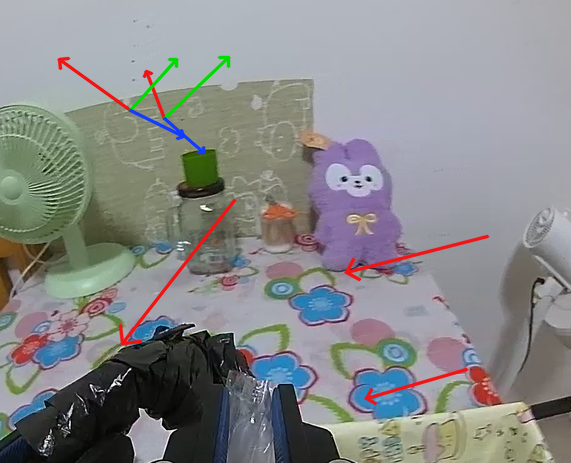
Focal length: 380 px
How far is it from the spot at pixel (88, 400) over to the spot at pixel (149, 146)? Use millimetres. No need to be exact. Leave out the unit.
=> 612
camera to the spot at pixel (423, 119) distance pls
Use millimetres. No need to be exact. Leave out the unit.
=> 645
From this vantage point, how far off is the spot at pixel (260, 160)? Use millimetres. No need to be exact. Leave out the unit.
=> 669
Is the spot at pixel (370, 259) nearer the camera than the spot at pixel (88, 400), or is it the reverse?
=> spot at pixel (88, 400)
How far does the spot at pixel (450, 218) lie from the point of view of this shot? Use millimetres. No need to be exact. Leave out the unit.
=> 719
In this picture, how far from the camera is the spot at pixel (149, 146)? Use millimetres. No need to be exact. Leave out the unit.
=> 647
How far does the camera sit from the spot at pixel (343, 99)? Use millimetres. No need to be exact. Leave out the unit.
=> 632
